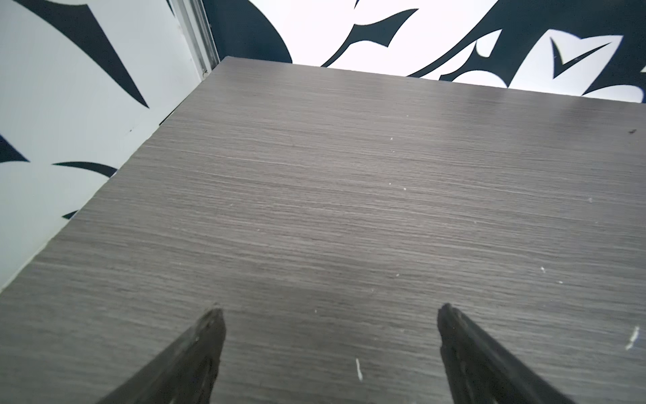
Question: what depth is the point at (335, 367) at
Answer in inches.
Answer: 5.3

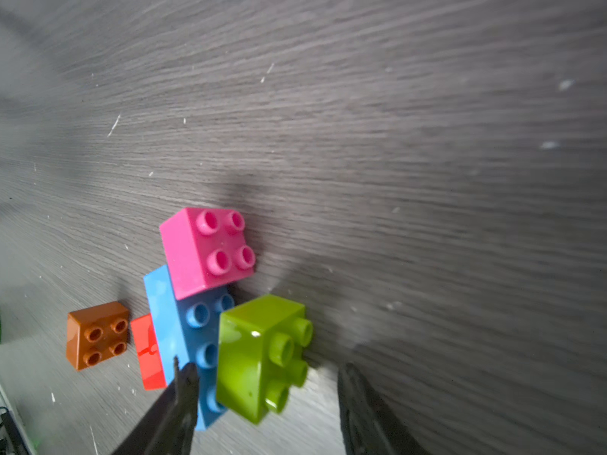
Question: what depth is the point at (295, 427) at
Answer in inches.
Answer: 4.5

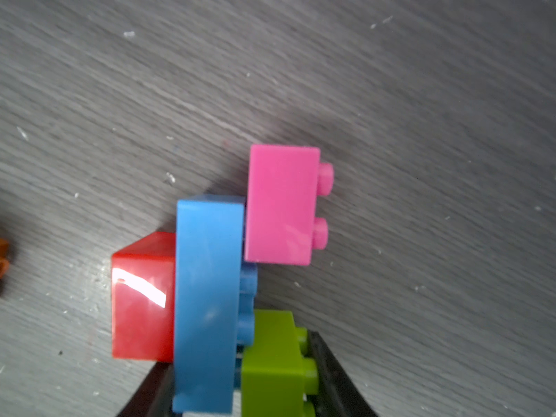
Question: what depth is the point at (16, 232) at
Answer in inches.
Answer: 3.5

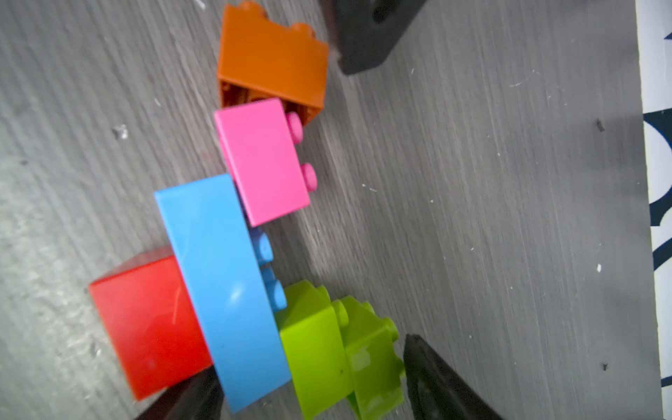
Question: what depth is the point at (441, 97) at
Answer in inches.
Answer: 5.3

